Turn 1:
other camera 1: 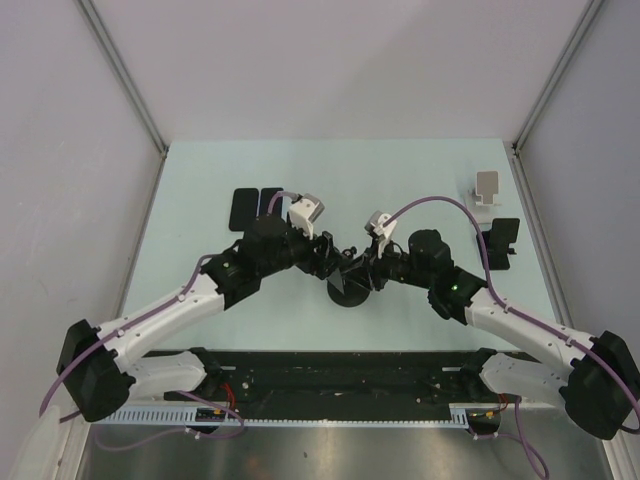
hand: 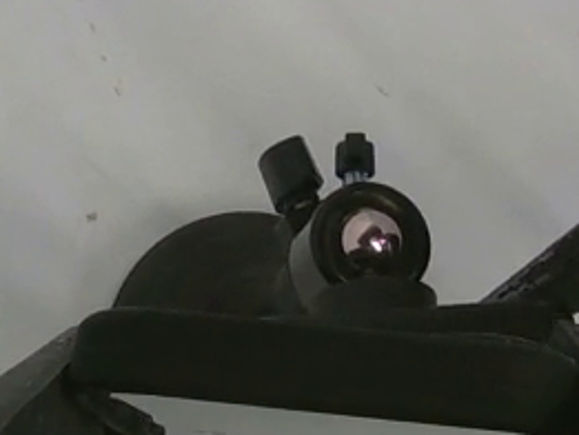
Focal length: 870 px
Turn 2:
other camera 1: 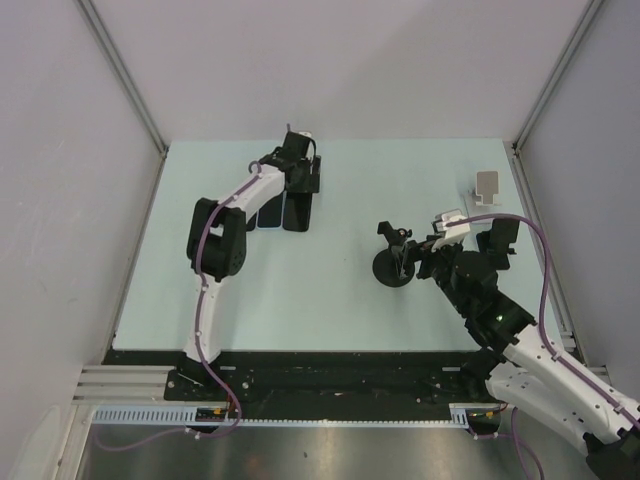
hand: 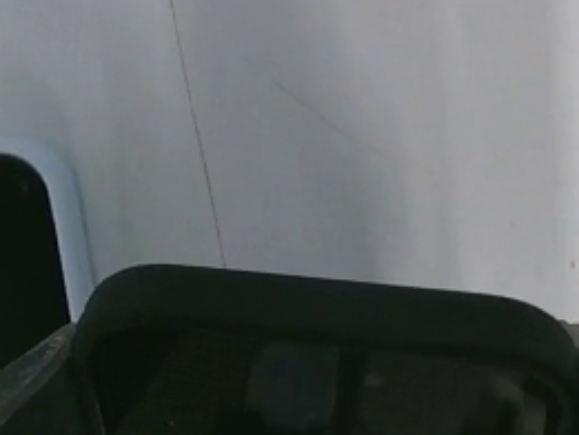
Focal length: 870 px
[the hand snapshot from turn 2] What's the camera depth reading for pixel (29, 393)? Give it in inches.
4.4 inches.

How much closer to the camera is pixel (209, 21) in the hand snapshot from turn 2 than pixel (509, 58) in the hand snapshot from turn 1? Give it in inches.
9.3 inches.

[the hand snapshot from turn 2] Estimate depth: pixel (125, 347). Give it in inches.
4.8 inches.

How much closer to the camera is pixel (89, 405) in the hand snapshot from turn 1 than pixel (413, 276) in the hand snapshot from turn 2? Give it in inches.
2.9 inches.

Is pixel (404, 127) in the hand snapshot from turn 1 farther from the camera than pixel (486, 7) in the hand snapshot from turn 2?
Yes.

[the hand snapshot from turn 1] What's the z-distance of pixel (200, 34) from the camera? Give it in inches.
15.5 inches.

